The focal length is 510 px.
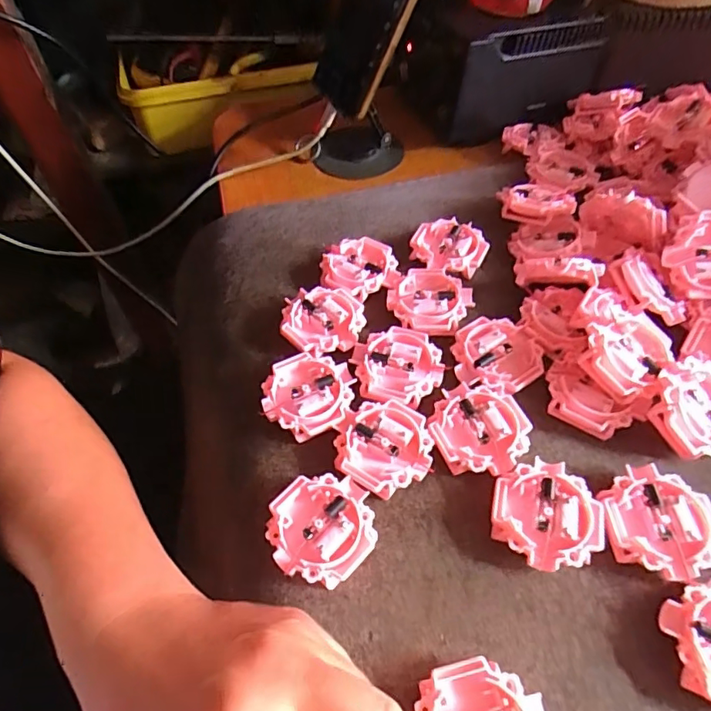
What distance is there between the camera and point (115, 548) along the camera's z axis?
23.6 cm

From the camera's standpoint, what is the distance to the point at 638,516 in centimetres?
26.3

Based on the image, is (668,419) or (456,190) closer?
(668,419)

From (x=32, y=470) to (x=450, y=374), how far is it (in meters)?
0.24

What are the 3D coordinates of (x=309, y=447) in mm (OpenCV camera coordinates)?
(-27, 54, 294)

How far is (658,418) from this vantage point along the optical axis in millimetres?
285

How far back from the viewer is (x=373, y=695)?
0.17m

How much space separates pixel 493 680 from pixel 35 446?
10.03 inches

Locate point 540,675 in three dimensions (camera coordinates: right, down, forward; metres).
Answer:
(0.082, 0.144, 0.230)

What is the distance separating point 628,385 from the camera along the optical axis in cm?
28.8

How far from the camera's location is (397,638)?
237mm

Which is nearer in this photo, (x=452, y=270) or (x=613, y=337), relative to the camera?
(x=613, y=337)

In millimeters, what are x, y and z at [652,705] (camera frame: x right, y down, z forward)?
(129, 153, 225)

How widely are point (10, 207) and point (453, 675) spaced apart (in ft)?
2.57

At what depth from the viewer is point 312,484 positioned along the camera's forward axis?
10.51 inches

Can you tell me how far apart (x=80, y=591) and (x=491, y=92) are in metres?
0.47

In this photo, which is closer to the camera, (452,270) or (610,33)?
(452,270)

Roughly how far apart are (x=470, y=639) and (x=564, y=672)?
0.137 ft

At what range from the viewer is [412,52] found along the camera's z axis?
0.51m

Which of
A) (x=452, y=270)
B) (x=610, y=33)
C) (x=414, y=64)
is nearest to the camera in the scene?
(x=452, y=270)

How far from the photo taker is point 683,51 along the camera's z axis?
472 mm

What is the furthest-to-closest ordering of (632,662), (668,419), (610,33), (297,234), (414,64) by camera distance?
(414,64) > (610,33) > (297,234) > (668,419) > (632,662)

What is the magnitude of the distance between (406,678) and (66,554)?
6.53 inches
